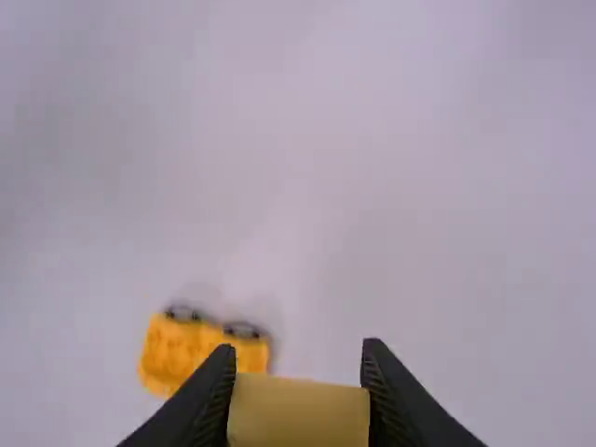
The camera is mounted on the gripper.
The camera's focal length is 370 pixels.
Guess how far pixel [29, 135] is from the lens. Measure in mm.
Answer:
325
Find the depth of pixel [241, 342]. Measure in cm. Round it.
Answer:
27
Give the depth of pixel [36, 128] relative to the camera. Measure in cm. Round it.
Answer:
32
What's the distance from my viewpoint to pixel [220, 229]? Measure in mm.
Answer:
296
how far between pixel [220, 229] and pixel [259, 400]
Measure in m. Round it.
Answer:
0.23
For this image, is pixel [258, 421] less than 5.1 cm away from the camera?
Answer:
no
